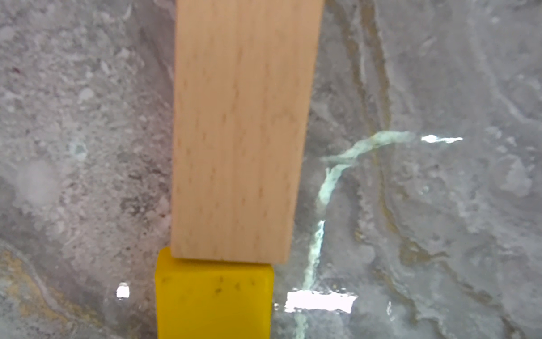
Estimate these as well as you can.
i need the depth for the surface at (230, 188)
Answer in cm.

6.8 cm

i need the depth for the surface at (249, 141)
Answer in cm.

6.7 cm

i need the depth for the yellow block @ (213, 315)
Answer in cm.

7.2 cm

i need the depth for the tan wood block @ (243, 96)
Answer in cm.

6.5 cm

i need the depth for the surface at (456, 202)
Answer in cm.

9.8 cm

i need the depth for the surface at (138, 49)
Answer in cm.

7.1 cm

